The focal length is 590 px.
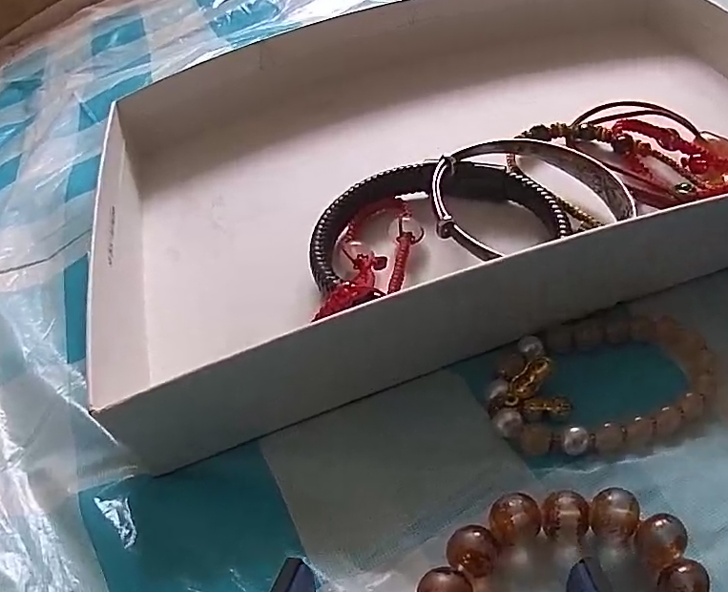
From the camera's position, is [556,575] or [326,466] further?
[326,466]

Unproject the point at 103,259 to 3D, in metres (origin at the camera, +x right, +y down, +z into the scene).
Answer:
(-0.084, -0.015, 0.179)

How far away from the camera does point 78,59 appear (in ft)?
1.68

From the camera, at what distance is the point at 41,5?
0.67 metres

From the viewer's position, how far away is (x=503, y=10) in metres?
0.27

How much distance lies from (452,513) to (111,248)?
0.462 feet

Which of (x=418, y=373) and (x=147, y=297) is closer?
(x=418, y=373)

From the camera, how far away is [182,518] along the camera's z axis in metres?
0.14

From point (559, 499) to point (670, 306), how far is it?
3.07 inches

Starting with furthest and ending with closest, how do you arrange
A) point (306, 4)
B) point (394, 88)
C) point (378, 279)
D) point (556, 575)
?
point (306, 4)
point (394, 88)
point (378, 279)
point (556, 575)

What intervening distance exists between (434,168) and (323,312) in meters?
0.07

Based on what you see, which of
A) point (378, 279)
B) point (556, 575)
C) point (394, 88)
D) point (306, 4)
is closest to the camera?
point (556, 575)

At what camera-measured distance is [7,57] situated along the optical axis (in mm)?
604

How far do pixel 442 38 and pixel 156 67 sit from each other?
238 millimetres

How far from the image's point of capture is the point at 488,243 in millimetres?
187

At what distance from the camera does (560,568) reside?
110 millimetres

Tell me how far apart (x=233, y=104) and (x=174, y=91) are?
29mm

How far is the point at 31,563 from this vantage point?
131 millimetres

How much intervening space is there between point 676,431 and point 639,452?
0.01 metres

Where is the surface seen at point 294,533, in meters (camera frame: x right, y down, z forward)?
(-0.017, 0.055, 0.131)

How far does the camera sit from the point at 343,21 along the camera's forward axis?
0.846 feet

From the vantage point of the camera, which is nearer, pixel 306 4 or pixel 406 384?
pixel 406 384

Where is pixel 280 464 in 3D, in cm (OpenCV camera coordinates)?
(-2.2, 4.2, 14.6)
